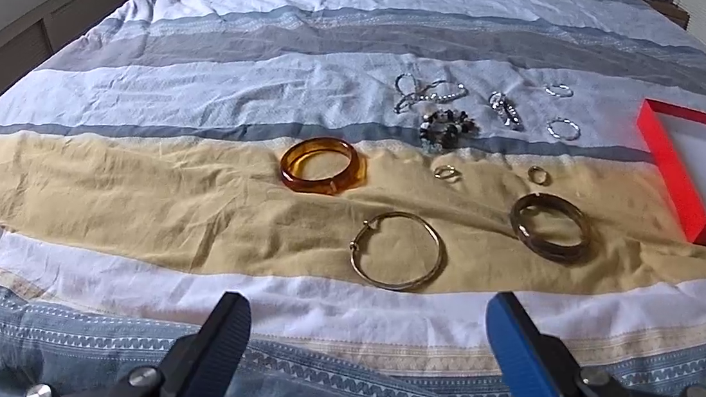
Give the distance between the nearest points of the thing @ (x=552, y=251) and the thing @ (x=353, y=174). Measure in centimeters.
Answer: approx. 13.7 centimeters
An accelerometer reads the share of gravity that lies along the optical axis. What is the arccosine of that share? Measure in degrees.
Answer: approx. 45 deg
